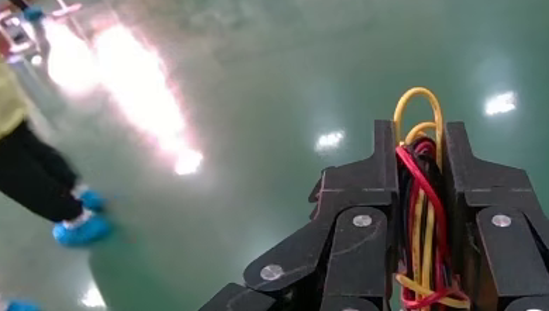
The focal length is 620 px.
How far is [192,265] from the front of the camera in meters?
2.136

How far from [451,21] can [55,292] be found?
1.993m

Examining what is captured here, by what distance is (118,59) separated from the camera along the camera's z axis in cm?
437.4

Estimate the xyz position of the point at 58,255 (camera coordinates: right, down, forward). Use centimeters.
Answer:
(-82.7, 38.9, 258.4)

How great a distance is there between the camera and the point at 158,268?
221.3 centimetres

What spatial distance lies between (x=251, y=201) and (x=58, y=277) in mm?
787

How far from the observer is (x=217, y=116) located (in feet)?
9.817

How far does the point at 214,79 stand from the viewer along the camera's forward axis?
3378 millimetres

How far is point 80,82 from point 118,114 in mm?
923

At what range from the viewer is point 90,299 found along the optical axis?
2245mm

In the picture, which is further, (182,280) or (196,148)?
(196,148)

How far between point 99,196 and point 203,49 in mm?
1348

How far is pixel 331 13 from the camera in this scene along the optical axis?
11.426ft

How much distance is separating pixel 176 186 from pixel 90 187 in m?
0.548

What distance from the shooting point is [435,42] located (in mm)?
2668

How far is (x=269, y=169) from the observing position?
240.0 cm

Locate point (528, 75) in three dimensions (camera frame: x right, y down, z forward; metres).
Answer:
(0.941, -0.298, 2.156)

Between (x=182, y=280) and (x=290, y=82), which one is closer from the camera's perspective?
(x=182, y=280)

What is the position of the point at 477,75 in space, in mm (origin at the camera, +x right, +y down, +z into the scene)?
(795, -314, 2305)

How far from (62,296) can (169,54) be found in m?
2.059
